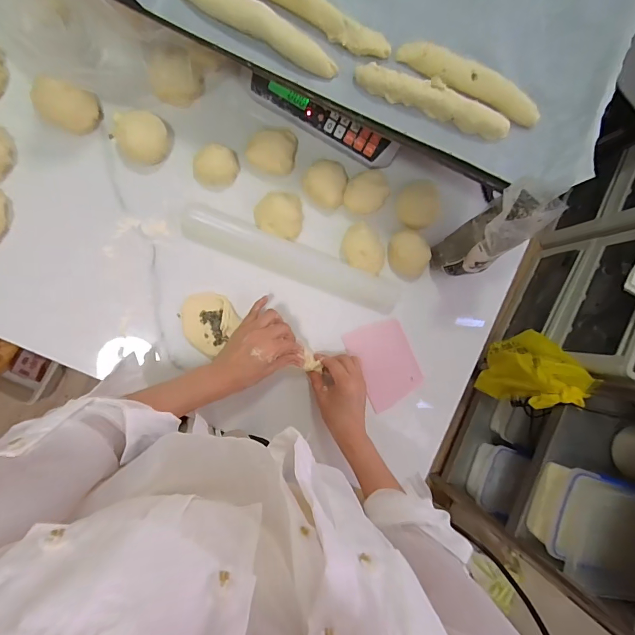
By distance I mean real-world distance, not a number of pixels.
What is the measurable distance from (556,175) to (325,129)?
1.013ft

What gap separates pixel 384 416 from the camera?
602mm

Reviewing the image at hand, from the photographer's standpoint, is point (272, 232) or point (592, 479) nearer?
point (272, 232)

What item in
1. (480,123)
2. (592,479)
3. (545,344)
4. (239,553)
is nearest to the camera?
(239,553)

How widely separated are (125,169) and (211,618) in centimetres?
53.5

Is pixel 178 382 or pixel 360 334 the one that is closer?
pixel 178 382

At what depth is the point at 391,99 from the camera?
0.487 metres

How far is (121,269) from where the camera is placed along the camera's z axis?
52.9cm

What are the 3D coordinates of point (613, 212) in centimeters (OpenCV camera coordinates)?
(97.5, -34.6, 131.1)

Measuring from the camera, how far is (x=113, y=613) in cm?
15.7

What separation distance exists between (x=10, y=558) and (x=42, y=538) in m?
0.014

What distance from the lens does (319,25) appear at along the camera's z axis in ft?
1.540

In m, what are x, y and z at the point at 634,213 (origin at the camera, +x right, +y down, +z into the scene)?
(0.958, -0.313, 1.204)

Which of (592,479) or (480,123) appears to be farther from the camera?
(592,479)

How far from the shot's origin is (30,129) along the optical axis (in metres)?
0.512

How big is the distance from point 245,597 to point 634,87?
179.4 cm

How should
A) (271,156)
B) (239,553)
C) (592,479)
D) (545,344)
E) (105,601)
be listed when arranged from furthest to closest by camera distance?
(545,344) > (592,479) > (271,156) > (239,553) > (105,601)

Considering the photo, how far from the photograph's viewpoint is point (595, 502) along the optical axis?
3.299ft

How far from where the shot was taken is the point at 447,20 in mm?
505

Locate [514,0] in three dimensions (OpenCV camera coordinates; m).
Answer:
(0.258, -0.415, 0.522)

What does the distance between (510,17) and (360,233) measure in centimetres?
33.6

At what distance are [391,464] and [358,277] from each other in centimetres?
28.1

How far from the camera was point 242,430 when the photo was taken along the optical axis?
0.569 meters
